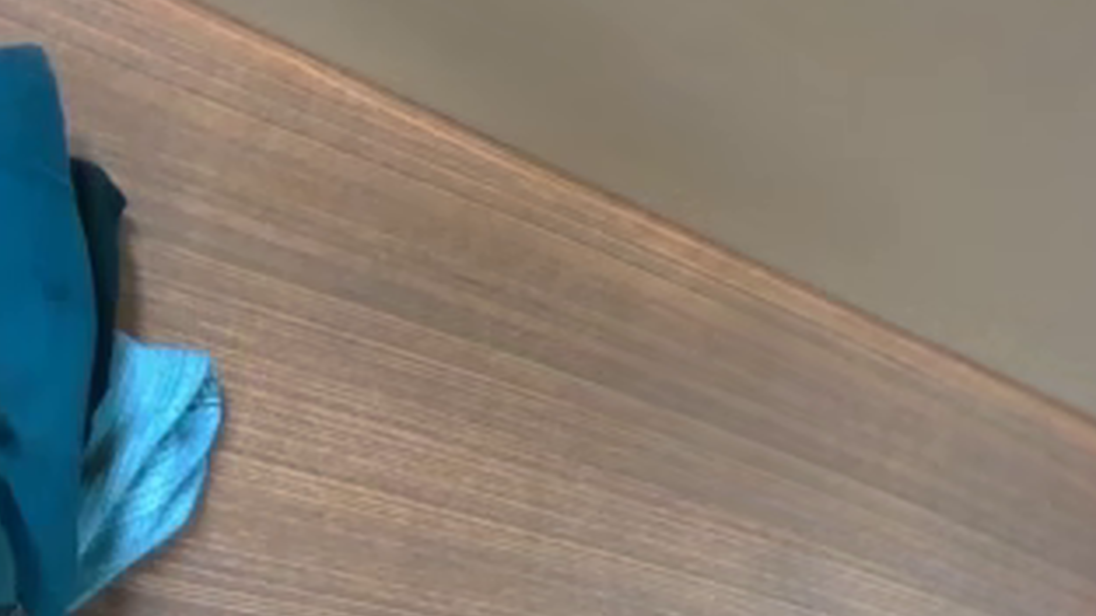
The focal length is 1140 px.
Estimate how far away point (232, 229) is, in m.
0.446
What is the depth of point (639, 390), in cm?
51.3
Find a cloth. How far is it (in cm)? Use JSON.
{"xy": [162, 404], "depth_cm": 36.6}
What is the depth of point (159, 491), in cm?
36.6
